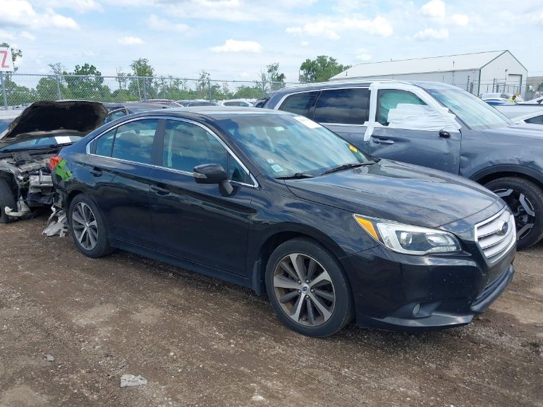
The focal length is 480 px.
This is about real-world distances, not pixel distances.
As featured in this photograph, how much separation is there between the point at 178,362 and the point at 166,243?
4.49 ft

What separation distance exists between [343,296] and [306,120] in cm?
224

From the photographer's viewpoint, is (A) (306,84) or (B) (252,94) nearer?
(A) (306,84)

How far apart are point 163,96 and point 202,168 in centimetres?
1705

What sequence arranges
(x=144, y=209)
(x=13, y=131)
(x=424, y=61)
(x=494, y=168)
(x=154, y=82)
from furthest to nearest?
(x=424, y=61), (x=154, y=82), (x=13, y=131), (x=494, y=168), (x=144, y=209)

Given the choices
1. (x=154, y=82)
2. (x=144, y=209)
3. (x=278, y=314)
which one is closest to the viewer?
(x=278, y=314)

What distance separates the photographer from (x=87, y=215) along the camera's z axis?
17.5 feet

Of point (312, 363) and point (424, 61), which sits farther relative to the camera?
point (424, 61)

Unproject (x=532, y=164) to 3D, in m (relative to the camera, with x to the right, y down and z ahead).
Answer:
(2.85, -0.42, 5.22)

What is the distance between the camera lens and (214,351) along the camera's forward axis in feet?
11.3

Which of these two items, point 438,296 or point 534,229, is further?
point 534,229

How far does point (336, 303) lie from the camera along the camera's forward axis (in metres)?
3.31

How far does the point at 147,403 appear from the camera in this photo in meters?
2.89

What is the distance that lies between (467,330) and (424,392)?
0.95 meters

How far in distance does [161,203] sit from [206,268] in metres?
0.74

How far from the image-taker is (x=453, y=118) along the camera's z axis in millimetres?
5792

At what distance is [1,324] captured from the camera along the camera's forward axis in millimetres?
3968

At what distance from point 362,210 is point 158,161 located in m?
2.12

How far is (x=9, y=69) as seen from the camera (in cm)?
1421

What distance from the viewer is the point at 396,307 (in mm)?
3114

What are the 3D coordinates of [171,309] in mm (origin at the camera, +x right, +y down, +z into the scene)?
(-855, 907, 4161)

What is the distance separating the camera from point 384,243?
310cm

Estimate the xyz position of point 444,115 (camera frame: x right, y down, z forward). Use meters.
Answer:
(2.10, -1.07, 5.83)
